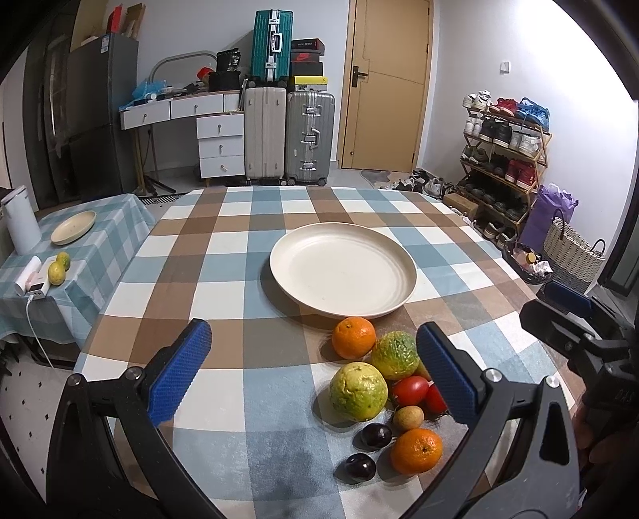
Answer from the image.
camera depth of the surface at (236, 104) ... 1.58 meters
far object the surface at (427, 223) vs the surface at (439, 60) ... The surface at (439, 60)
measured depth of the surface at (148, 265) ... 0.34 meters
the surface at (378, 175) camera range ... 2.63 meters
depth at the surface at (453, 240) ... 0.50 meters
